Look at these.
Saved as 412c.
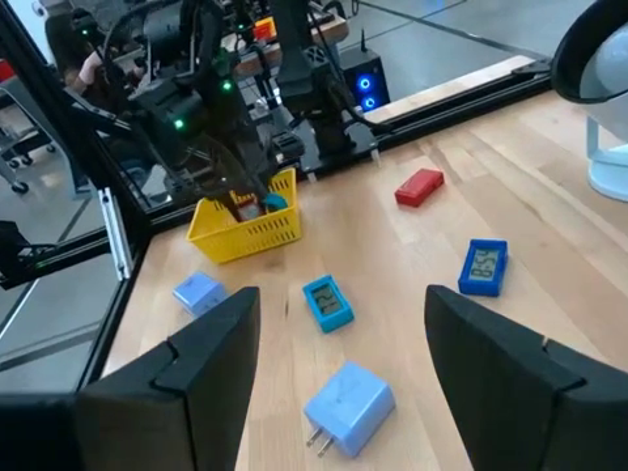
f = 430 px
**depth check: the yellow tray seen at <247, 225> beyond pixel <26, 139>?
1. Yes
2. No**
2

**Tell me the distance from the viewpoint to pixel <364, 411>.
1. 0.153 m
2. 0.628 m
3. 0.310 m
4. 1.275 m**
3

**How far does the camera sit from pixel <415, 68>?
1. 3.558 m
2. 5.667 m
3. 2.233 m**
1

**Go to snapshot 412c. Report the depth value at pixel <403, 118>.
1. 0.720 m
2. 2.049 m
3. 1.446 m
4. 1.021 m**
1

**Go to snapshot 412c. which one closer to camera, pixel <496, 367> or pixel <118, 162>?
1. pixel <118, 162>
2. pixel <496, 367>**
2

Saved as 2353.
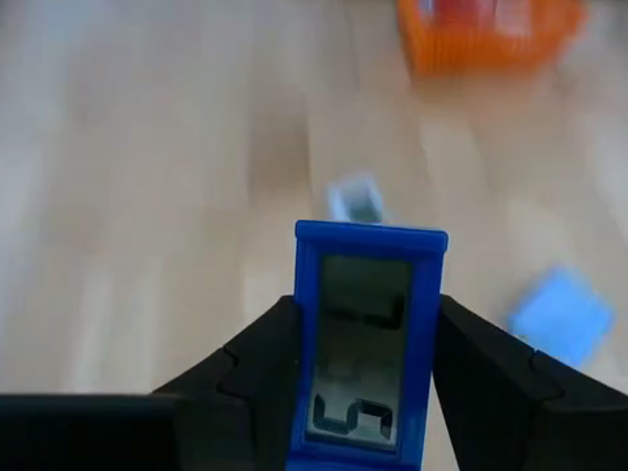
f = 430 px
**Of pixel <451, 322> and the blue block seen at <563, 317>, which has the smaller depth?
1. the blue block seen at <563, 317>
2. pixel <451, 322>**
2

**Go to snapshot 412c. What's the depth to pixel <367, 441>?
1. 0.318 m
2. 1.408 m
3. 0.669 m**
1

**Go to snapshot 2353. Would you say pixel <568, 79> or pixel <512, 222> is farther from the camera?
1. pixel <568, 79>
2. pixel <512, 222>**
1

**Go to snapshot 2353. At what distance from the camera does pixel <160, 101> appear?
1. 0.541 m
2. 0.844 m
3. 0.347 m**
3

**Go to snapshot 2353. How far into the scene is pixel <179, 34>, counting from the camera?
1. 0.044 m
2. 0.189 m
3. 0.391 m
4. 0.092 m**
3

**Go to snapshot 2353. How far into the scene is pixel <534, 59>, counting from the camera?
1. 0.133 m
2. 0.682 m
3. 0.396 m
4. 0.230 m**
3

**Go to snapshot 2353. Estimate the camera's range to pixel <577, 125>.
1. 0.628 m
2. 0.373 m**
2

